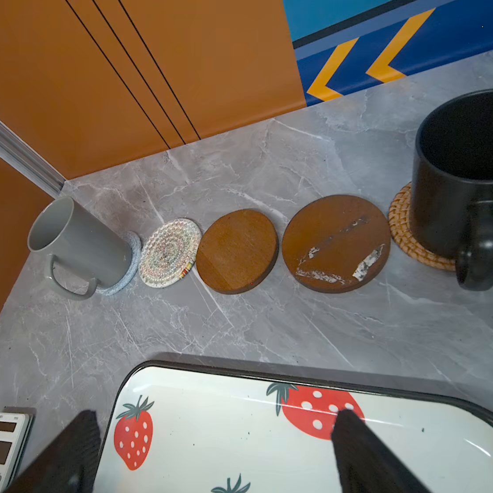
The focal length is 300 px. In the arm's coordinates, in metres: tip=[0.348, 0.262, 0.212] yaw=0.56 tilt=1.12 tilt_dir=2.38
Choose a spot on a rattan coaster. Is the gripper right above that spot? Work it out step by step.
Rattan coaster: at (398, 210)
Spot straight below the gripper: (328, 451)
Offset right in the picture ≈ 0.111 m
Offset up in the picture ≈ 0.195 m
Picture right, in the arm's axes = (cos(yaw), sin(yaw)) = (cos(0.56), sin(0.56)) = (0.847, 0.531)
Picture up, in the arm's axes = (-sin(yaw), cos(yaw)) = (-0.531, 0.847)
Move = offset right * picture right + offset up * picture up = 0.111 * (0.847, 0.531) + 0.195 * (-0.531, 0.847) = (-0.010, 0.224) m
Target = tip + move = (0.348, 0.262) + (-0.010, 0.224) = (0.338, 0.486) m
Distance to move = sqrt((-0.010)^2 + 0.224^2) = 0.224 m
Lined up (within 0.02 m)? 0.224 >= 0.02, so no
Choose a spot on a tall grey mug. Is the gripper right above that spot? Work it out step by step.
Tall grey mug: at (78, 243)
Spot straight below the gripper: (328, 451)
Offset right in the picture ≈ -0.248 m
Offset up in the picture ≈ 0.213 m
Picture right, in the arm's axes = (cos(yaw), sin(yaw)) = (cos(0.56), sin(0.56)) = (0.847, 0.531)
Picture up, in the arm's axes = (-sin(yaw), cos(yaw)) = (-0.531, 0.847)
Move = offset right * picture right + offset up * picture up = -0.248 * (0.847, 0.531) + 0.213 * (-0.531, 0.847) = (-0.323, 0.049) m
Target = tip + move = (0.348, 0.262) + (-0.323, 0.049) = (0.025, 0.311) m
Distance to move = sqrt((-0.323)^2 + 0.049^2) = 0.327 m
Lined up (within 0.02 m)? 0.327 >= 0.02, so no
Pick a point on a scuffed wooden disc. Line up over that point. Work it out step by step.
Scuffed wooden disc: at (337, 239)
Spot straight below the gripper: (328, 451)
Offset right in the picture ≈ 0.046 m
Offset up in the picture ≈ 0.177 m
Picture right, in the arm's axes = (cos(yaw), sin(yaw)) = (cos(0.56), sin(0.56)) = (0.847, 0.531)
Picture up, in the arm's axes = (-sin(yaw), cos(yaw)) = (-0.531, 0.847)
Move = offset right * picture right + offset up * picture up = 0.046 * (0.847, 0.531) + 0.177 * (-0.531, 0.847) = (-0.055, 0.174) m
Target = tip + move = (0.348, 0.262) + (-0.055, 0.174) = (0.293, 0.436) m
Distance to move = sqrt((-0.055)^2 + 0.174^2) = 0.182 m
Already lined up (within 0.02 m)? 0.182 >= 0.02, so no
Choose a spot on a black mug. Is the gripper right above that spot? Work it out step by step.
Black mug: at (492, 142)
Spot straight below the gripper: (328, 451)
Offset right in the picture ≈ 0.173 m
Offset up in the picture ≈ 0.186 m
Picture right, in the arm's axes = (cos(yaw), sin(yaw)) = (cos(0.56), sin(0.56)) = (0.847, 0.531)
Picture up, in the arm's axes = (-sin(yaw), cos(yaw)) = (-0.531, 0.847)
Move = offset right * picture right + offset up * picture up = 0.173 * (0.847, 0.531) + 0.186 * (-0.531, 0.847) = (0.048, 0.249) m
Target = tip + move = (0.348, 0.262) + (0.048, 0.249) = (0.396, 0.511) m
Distance to move = sqrt(0.048^2 + 0.249^2) = 0.254 m
Lined up (within 0.02 m)? 0.254 >= 0.02, so no
